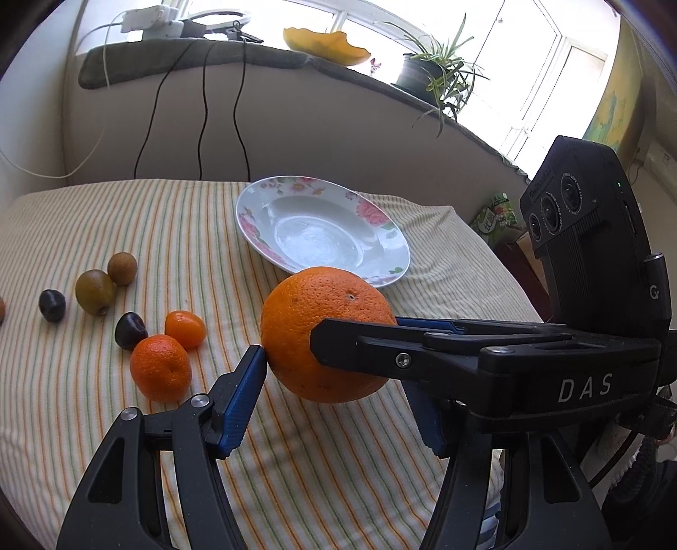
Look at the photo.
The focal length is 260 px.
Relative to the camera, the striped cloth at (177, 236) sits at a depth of 207mm.
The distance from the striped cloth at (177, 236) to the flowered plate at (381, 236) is 212mm.
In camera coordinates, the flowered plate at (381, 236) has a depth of 283mm.
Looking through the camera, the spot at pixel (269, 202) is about 257mm away.
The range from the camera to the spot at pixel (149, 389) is 100mm.
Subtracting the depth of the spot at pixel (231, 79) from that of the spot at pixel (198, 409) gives -232mm.
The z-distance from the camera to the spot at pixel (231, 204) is 266mm.
